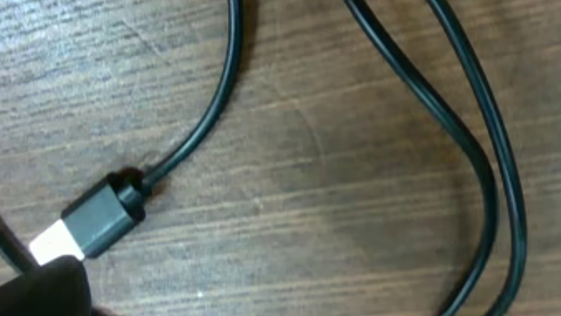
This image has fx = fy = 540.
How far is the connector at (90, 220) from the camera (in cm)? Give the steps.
True span ≈ 1.4 cm
Edges: (75, 202), (110, 244)
Span in the image = √((110 - 75)² + (244 - 202)²) = 55 px
Distance from the camera = focal length × true span / span in the image = 540 × 1.4 / 55 = 13.7 cm
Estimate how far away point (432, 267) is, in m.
0.137
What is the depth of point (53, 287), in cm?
8.3
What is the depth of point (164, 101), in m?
0.133
